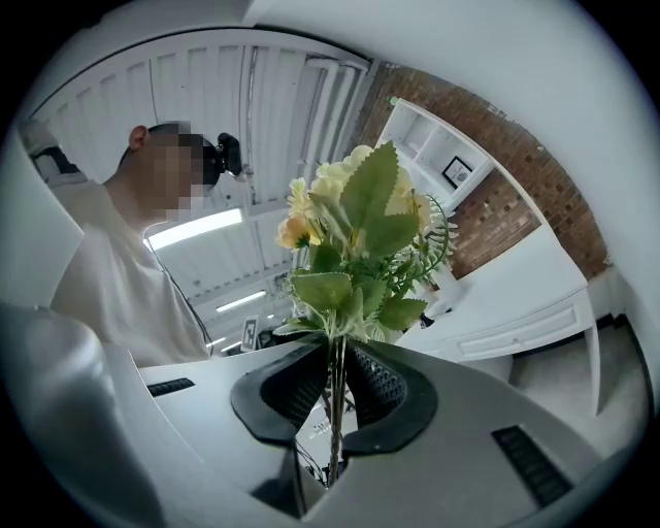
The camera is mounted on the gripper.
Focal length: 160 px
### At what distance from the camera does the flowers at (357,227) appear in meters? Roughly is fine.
Roughly 0.1 m.

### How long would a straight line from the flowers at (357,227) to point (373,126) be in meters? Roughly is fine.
Roughly 1.7 m.

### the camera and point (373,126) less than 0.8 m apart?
No.

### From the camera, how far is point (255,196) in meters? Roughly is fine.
Roughly 1.9 m.

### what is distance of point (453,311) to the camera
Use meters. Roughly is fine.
Roughly 0.8 m.

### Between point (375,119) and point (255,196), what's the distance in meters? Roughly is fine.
Roughly 1.7 m.

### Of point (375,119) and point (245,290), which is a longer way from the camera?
Point (245,290).

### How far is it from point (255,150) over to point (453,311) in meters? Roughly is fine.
Roughly 2.2 m.

